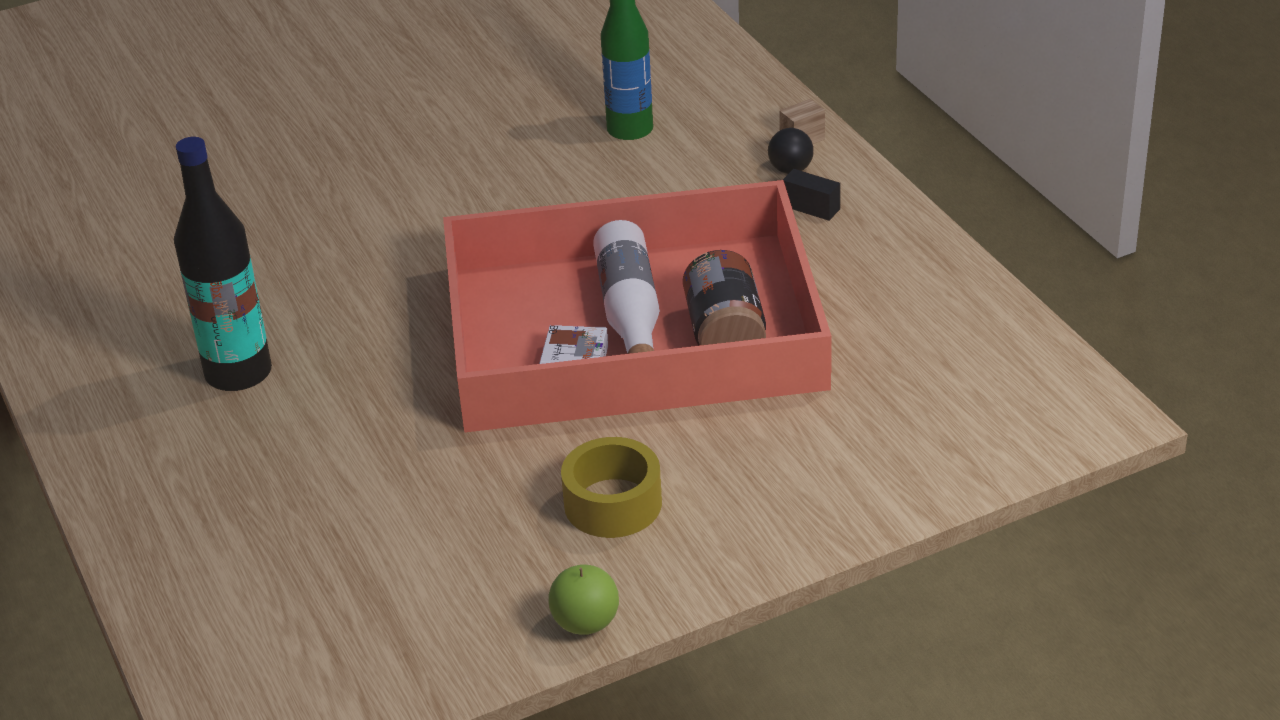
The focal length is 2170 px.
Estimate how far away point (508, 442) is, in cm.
231.4
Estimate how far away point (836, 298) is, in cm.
248.2
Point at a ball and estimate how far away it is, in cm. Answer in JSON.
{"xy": [790, 150], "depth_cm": 264.4}
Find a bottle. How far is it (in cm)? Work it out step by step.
Pixel: (218, 279)
Opposite edges: (180, 270), (249, 256)
Span in the image = √((249 - 180)² + (270 - 256)²) = 70 px
Real span ≈ 7.4 cm
Distance = focal length × real span / span in the image = 2170 × 7.4 / 70 = 229.4 cm
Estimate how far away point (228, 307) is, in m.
2.334
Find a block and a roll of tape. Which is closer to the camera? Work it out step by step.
Block: at (813, 194), depth ≈ 259.2 cm
Roll of tape: at (611, 507), depth ≈ 216.5 cm
Comparison: 216.5 < 259.2
Closer: roll of tape
